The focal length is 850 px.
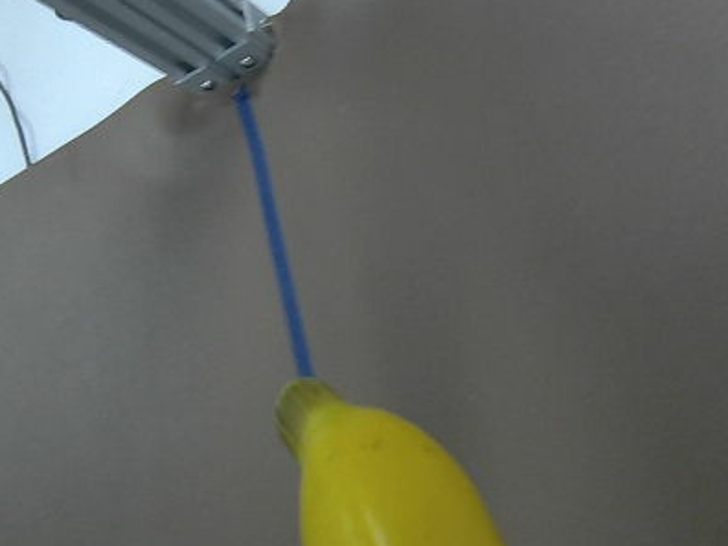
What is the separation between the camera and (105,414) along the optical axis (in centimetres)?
54.3

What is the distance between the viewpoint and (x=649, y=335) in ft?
1.244

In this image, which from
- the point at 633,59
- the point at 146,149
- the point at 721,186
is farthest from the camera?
the point at 146,149

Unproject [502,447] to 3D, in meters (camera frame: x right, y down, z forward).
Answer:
(0.066, 0.083, 0.404)

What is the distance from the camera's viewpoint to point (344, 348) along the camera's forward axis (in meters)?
0.461

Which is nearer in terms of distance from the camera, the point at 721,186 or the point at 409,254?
the point at 721,186

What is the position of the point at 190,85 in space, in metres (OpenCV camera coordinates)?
(-0.110, -0.119, 0.538)

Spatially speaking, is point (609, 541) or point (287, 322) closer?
point (609, 541)

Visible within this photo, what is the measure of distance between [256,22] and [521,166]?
19.6 cm

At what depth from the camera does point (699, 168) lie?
383 millimetres

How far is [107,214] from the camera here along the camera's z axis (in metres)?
0.581

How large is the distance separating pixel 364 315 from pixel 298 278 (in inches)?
2.00

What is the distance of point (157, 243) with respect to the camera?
0.550 metres

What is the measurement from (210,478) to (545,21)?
1.026ft

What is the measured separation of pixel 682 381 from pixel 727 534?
0.064m

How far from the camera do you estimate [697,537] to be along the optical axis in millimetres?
353

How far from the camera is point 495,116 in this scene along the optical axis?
44.3 centimetres

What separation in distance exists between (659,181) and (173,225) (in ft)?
0.990

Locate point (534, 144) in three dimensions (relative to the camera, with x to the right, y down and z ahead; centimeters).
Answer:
(8.6, -6.5, 42.8)

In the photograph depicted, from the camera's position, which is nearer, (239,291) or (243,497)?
(243,497)

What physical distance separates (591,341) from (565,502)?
0.074 m

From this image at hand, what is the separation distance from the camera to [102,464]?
1.753ft

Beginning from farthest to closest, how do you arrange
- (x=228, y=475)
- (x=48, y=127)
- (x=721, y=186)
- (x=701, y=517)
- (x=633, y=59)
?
(x=48, y=127), (x=228, y=475), (x=633, y=59), (x=721, y=186), (x=701, y=517)
